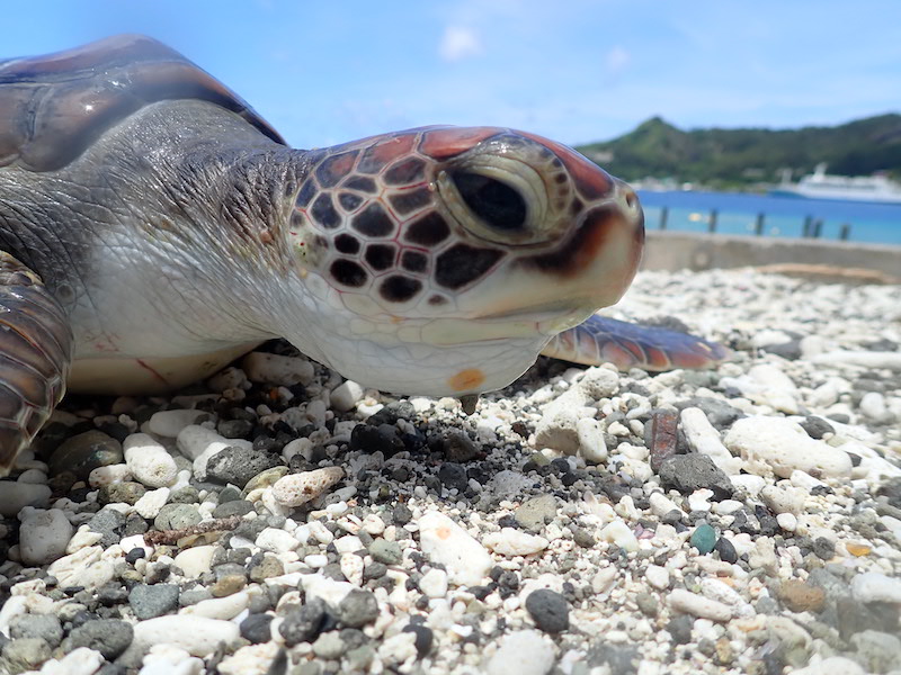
Prompt: Guess the length of the small stone located at (x=785, y=448). I need it in inches.
Response: I'd say 1.3 inches.

Prompt: Please tell me how long the gray pebble located at (x=239, y=465) is. I need it in inches.
Response: Best guess, 0.7 inches.

Prompt: Distance from the gray pebble located at (x=239, y=465) to the small stone located at (x=785, y=448) (inches)?
Response: I get 5.6 inches.

